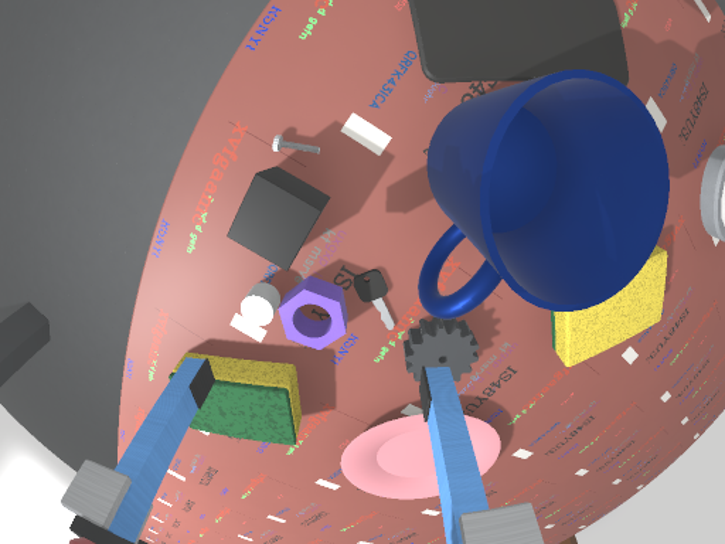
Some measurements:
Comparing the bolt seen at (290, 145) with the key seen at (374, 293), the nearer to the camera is the bolt.
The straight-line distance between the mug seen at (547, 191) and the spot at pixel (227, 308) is 9.0 inches.
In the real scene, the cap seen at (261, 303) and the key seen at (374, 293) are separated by 2.8 inches, point to point.
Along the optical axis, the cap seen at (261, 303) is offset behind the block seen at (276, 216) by 1.6 inches.
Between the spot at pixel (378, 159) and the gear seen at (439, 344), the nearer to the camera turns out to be the spot at pixel (378, 159).
